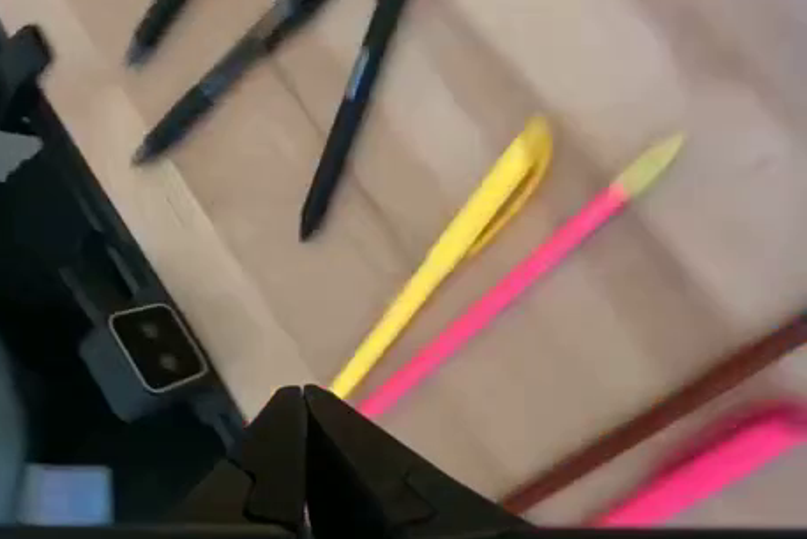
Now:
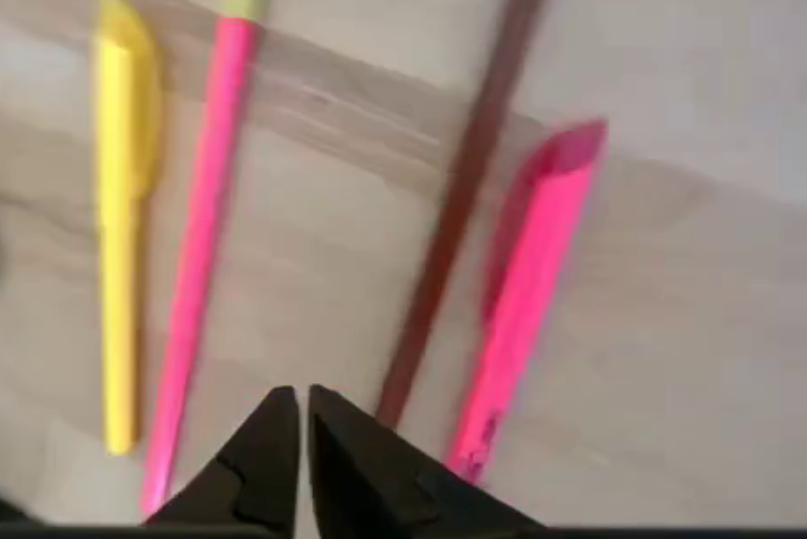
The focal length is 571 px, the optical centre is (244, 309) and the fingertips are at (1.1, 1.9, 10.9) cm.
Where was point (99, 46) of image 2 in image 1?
[511, 149]
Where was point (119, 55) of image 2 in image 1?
[522, 166]
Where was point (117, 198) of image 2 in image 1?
[451, 250]
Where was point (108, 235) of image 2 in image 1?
[427, 268]
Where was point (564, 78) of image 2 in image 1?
out of view
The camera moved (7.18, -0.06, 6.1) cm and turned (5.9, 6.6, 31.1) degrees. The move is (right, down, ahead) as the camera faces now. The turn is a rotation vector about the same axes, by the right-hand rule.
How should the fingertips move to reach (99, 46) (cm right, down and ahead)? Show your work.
In image 1: (511, 149)
Lens distortion: small
With the camera's turn undone = (511, 149) rotated by (-5.9, -6.6, -31.1) degrees = (335, 123)
Parallax in x = 335 - 99 = 236 px
Pixels from centre = 335 - 244 = 91 px
Depth = (focal length × move right - pixels from centre × move ahead) / parallax = (571 × 7.18 - 91 × 6.1) / 236 = (4099.78 - 555.1) / 236 = 3544.68 / 236 = 15.0 cm
Right of the camera = (x - centre x) × depth / focal length = (99 - 244) × 15.0 / 571 = -3.8 cm
Down from the camera = (y - centre y) × depth / focal length = (46 - 309) × 15.0 / 571 = -6.9 cm
From the fingertips = (right, down, depth) - fingertips = (-3.8, -6.9, 15.0) - (1.1, 1.9, 10.9) = (-4.9, -8.8, 4.1) cm
Would closing now pinch that exact spot? no
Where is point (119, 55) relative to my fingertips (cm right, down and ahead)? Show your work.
In image 1: (522, 166)
Lens distortion: small
With the camera's turn undone = (522, 166) rotated by (-5.9, -6.6, -31.1) degrees = (351, 132)
Parallax in x = 351 - 119 = 232 px
Pixels from centre = 351 - 244 = 107 px
Depth = (focal length × move right - pixels from centre × move ahead) / parallax = (571 × 7.18 - 107 × 6.1) / 232 = (4099.78 - 652.7) / 232 = 3447.08 / 232 = 14.9 cm
Right of the camera = (x - centre x) × depth / focal length = (119 - 244) × 14.9 / 571 = -3.3 cm
Down from the camera = (y - centre y) × depth / focal length = (55 - 309) × 14.9 / 571 = -6.6 cm
From the fingertips = (right, down, depth) - fingertips = (-3.3, -6.6, 14.9) - (1.1, 1.9, 10.9) = (-4.4, -8.5, 4.0) cm
Would closing now pinch that exact spot? no
